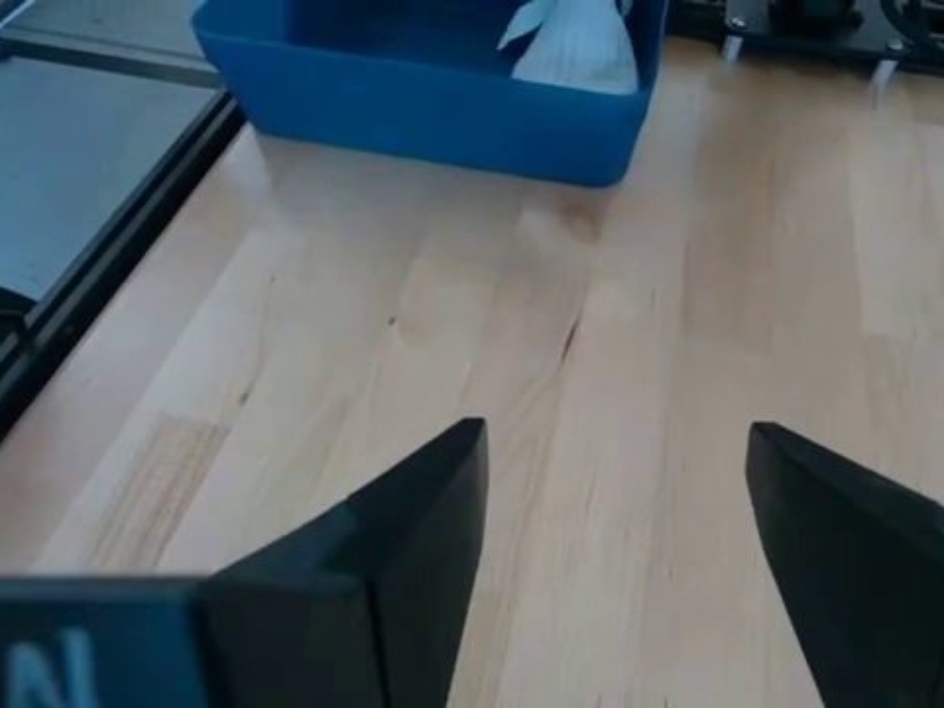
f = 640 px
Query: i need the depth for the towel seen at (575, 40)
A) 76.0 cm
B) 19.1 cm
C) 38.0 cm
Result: C)
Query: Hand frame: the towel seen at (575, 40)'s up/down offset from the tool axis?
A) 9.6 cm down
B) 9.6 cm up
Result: B)
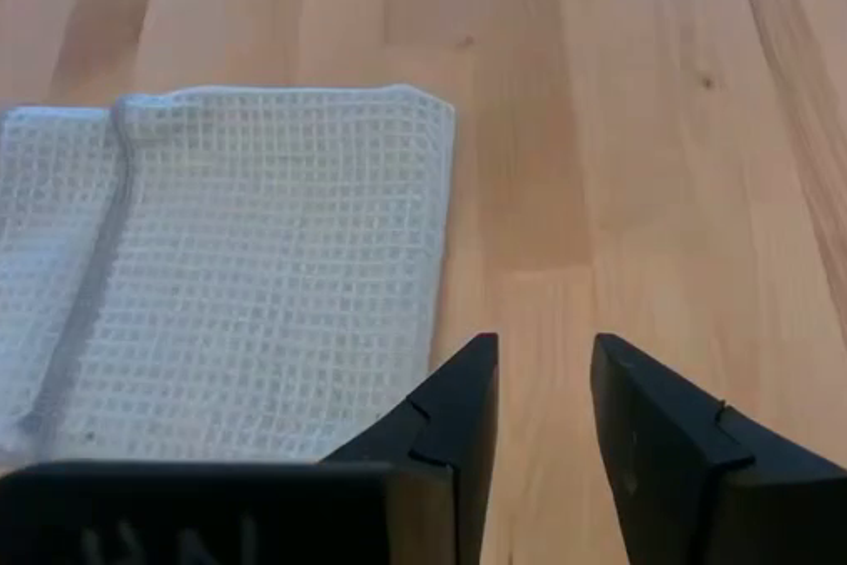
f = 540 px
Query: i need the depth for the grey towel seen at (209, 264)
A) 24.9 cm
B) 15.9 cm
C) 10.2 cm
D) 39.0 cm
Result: A)
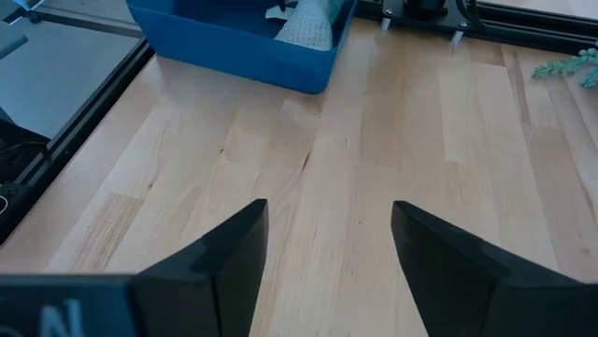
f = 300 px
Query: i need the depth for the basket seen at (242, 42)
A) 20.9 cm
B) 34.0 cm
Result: B)
